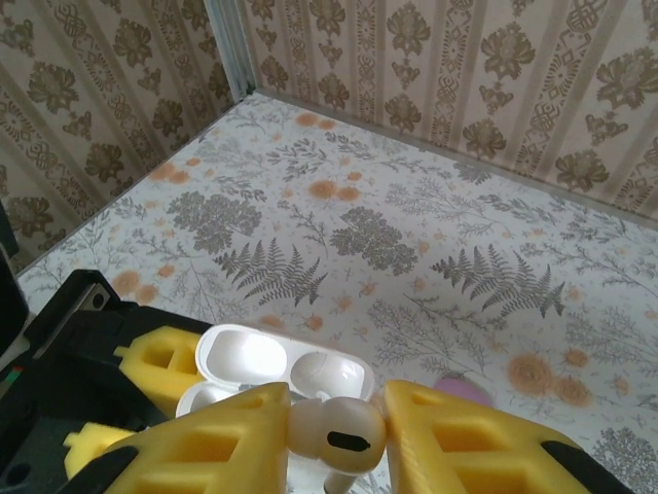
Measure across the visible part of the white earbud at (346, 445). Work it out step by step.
True size ≈ 1.9 cm
Edge pixels: (308, 399), (368, 470)
Size in the image = √((368 - 308)² + (470 - 399)²) = 93 px
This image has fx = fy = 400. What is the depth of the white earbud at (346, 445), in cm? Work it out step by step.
Distance = focal length · true size / size in the image = 400 · 1.9 / 93 = 8.2 cm
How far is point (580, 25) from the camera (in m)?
0.446
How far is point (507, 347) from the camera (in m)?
0.439
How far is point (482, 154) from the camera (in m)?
0.640
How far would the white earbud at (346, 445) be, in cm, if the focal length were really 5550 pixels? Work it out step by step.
Distance = focal length · true size / size in the image = 5550 · 1.9 / 93 = 113.4 cm
